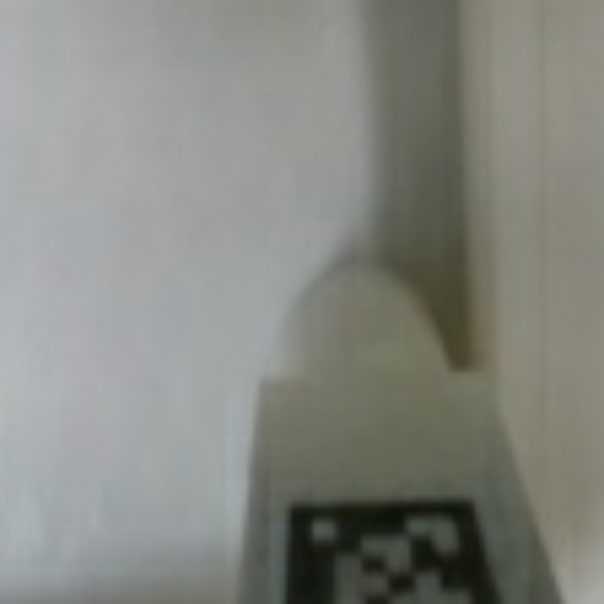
Q1. Need depth of pixel (202, 110) from the camera. Tell me briefly.
A1. It's about 14.0 cm away.

Q2. Estimate the distance from the camera to pixel (293, 331). Tell me briefly.
A2. 14.3 cm from the camera.

Q3. What is the distance between pixel (369, 88) and pixel (293, 331), measured point to point? Tell me briefly.
A3. Looks like 2.6 cm.

Q4. distance from camera to pixel (99, 342)? Tell me briefly.
A4. 14.6 cm, roughly.

